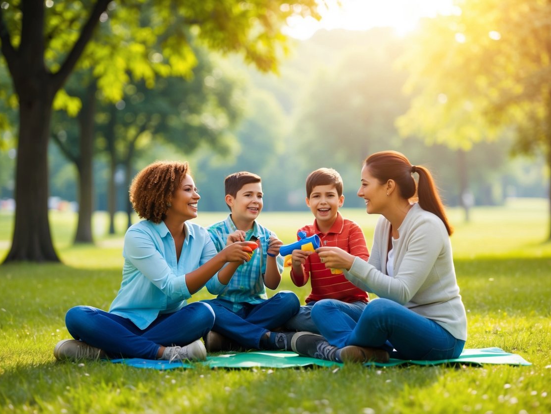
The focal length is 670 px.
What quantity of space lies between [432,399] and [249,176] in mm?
2759

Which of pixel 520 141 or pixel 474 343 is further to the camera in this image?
pixel 520 141

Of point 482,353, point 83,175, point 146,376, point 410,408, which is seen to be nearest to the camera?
point 410,408

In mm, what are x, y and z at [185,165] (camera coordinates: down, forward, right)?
(-335, 5446, -735)

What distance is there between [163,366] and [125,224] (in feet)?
131

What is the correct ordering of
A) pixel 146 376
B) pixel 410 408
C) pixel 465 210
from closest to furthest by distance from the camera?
pixel 410 408 → pixel 146 376 → pixel 465 210

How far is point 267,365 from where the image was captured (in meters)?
4.78

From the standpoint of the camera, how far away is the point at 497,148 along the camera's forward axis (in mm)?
53161

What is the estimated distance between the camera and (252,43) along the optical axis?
15.7 meters

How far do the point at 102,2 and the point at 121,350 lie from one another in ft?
37.5

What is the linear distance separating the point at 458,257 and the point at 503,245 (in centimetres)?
512

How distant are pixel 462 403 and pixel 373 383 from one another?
2.00ft

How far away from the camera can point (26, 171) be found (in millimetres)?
14438

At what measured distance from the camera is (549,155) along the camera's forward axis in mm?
19863

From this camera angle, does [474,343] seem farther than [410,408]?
Yes

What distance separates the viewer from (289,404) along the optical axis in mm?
3695

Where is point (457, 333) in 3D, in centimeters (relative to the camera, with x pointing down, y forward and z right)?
(90, 474, 130)

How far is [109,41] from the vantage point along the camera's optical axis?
17.7 meters

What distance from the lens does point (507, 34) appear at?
54.6 feet

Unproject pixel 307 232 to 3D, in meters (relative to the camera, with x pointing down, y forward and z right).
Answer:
(0.23, 6.02, 0.29)

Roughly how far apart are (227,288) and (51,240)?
1001cm

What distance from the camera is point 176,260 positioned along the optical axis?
531cm

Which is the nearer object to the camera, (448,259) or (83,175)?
(448,259)
